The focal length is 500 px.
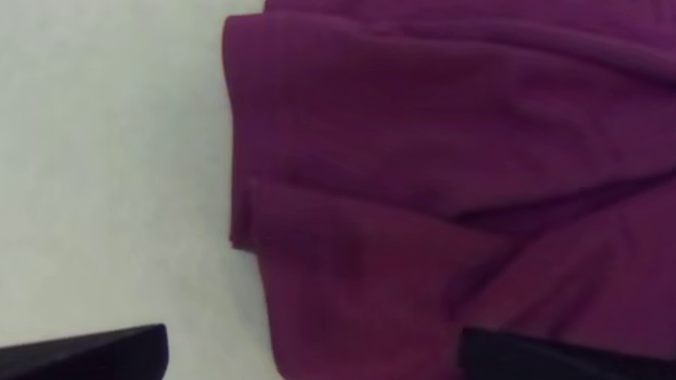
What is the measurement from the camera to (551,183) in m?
0.17

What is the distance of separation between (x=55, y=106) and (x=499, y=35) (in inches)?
7.57

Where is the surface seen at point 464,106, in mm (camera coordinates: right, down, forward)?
(47, -31, 178)

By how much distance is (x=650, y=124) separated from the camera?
0.554 feet

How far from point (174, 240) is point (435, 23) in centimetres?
13.1

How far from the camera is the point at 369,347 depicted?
0.17 metres

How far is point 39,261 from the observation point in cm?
18.9

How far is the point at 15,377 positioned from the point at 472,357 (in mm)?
87

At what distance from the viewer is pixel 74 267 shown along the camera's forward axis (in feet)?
0.61

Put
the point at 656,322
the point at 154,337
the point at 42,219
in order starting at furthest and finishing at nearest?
the point at 42,219 → the point at 656,322 → the point at 154,337

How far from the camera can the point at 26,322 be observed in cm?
18.6

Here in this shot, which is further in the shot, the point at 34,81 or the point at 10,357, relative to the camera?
the point at 34,81

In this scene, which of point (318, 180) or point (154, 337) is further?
point (318, 180)

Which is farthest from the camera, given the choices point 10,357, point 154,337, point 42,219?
point 42,219

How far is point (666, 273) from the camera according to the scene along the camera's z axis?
0.528 ft

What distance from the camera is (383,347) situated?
17.0 centimetres

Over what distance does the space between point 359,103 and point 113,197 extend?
10.5 cm

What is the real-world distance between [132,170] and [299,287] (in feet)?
0.27

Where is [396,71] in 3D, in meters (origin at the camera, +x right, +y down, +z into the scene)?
(0.022, -0.043, 0.179)

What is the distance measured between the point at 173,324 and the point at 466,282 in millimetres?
110

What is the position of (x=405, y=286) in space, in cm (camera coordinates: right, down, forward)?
(2.4, 3.3, 17.2)

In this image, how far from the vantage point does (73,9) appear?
208 millimetres
